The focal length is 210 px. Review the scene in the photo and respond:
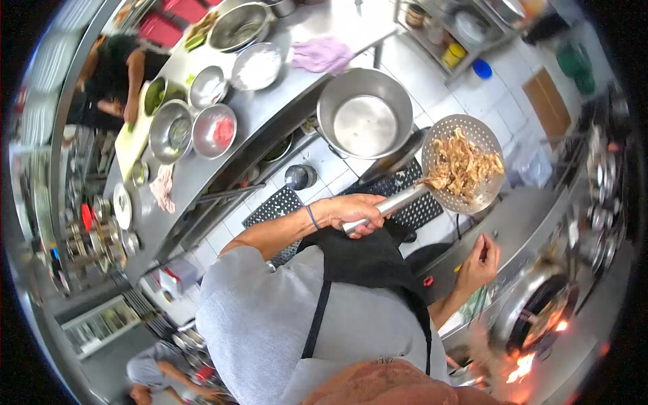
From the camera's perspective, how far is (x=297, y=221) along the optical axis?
0.418 meters

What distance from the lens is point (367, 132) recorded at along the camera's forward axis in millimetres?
1014

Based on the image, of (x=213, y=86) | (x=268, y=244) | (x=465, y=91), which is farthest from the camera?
(x=465, y=91)

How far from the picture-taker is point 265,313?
0.171 m

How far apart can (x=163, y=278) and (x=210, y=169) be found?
5.468ft

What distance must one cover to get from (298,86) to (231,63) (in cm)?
23.8

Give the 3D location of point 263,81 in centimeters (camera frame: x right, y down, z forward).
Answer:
(-16.9, -33.4, 53.3)

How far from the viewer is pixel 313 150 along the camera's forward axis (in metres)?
1.353

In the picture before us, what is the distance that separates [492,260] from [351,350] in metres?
0.313

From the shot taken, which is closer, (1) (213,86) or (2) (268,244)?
(2) (268,244)

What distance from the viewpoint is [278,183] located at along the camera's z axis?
4.809 ft

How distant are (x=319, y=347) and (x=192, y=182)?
744 millimetres

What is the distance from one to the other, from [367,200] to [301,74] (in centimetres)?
41.6

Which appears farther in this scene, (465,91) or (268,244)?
(465,91)

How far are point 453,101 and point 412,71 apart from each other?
1.248ft

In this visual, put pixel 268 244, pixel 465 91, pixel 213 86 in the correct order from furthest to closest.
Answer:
pixel 465 91
pixel 213 86
pixel 268 244

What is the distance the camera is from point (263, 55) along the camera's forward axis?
0.510 metres

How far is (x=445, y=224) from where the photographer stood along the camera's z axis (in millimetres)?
1223

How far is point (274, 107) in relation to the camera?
0.580 metres

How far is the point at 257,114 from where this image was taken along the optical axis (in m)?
0.598

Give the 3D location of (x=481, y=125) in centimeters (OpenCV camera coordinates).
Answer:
(39.4, -17.1, 37.7)

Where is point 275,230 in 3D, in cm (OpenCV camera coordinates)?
(-9.2, 7.1, 41.3)
